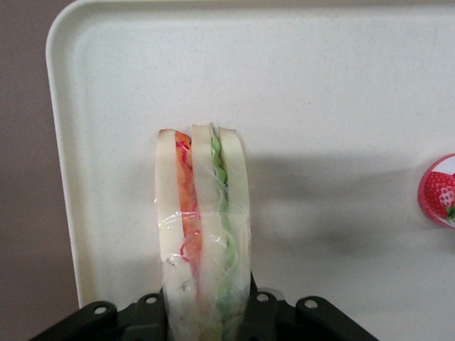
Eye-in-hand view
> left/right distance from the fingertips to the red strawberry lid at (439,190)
Right by 142 mm.
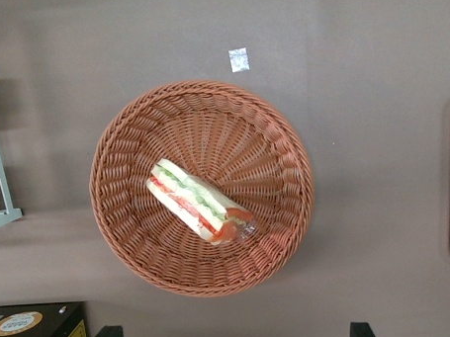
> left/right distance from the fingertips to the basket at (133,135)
Left by 162 mm.
